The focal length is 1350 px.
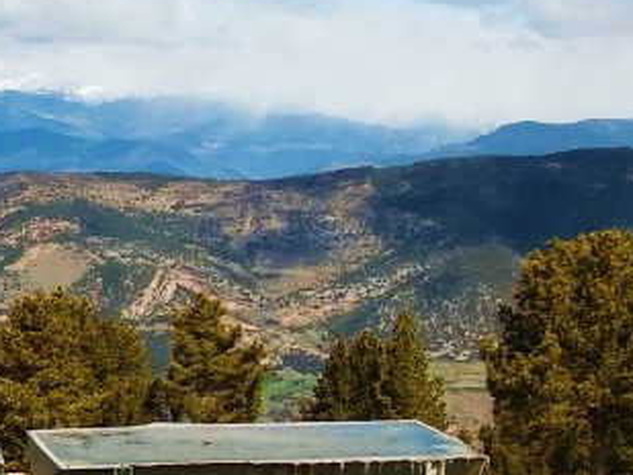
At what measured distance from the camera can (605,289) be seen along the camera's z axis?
124 ft

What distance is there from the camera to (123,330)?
203 ft

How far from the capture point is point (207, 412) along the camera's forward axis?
5585 centimetres

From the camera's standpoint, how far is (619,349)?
3804 centimetres

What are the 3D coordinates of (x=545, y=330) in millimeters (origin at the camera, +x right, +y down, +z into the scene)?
(6530, 2689, 38743)

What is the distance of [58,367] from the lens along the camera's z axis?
4970cm

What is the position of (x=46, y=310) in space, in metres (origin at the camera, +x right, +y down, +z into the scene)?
(-10.31, 2.80, 51.27)

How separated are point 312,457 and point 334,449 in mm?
717

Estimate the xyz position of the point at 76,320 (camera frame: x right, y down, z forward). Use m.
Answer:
(-9.73, 3.39, 54.57)

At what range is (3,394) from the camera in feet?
159

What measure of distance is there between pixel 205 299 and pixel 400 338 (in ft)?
28.8

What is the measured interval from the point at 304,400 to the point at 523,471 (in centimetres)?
2224

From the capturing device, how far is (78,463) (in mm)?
16899

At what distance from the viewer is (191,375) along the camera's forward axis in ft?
186

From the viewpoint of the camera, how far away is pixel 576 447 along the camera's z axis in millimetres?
48640
